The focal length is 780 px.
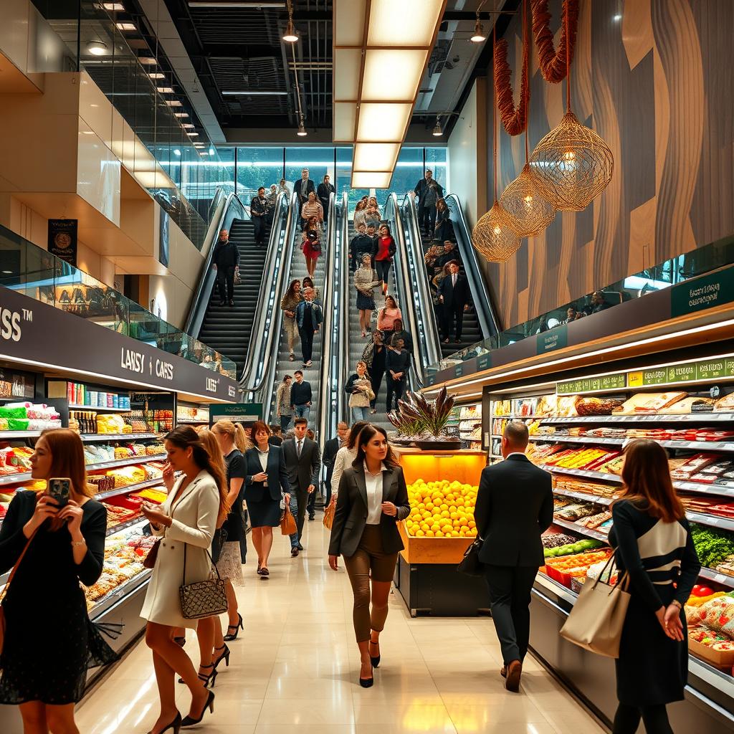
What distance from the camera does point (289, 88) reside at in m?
21.1

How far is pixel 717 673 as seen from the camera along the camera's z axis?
3.13 metres

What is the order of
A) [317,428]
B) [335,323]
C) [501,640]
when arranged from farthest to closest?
[335,323]
[317,428]
[501,640]

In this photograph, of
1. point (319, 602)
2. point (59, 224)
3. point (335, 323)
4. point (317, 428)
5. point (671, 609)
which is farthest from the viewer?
point (335, 323)

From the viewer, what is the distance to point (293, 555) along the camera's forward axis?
8.99 meters

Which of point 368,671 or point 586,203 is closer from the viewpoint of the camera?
point 368,671

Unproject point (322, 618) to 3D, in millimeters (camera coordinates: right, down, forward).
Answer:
(-350, 1999, 6164)

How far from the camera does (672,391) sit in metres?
5.14

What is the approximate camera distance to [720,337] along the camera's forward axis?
425cm

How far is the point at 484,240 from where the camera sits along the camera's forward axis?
7.86 m

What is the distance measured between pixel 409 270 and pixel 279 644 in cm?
1277

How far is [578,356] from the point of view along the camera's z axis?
5.70m

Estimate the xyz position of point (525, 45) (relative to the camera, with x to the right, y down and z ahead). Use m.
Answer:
(1.37, -2.78, 6.71)

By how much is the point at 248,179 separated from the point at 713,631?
78.6ft

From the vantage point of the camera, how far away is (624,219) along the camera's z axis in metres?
8.73

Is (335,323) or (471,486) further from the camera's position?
(335,323)

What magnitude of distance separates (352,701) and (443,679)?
0.65 metres

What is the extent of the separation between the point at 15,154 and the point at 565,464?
615cm

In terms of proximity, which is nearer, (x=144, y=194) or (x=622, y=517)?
(x=622, y=517)

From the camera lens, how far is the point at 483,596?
20.3 ft

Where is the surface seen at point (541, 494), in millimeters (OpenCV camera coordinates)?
(1022, 745, 4551)

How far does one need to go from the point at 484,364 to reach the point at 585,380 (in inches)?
102

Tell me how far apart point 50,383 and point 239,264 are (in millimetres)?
13029
